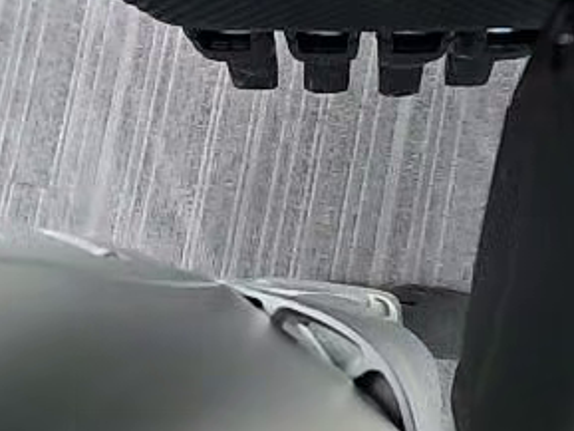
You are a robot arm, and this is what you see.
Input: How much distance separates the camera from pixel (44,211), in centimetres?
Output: 67.9cm.
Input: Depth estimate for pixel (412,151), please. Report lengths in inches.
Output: 23.8in.
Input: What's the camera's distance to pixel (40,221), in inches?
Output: 26.7in.
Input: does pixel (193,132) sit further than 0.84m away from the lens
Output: No.
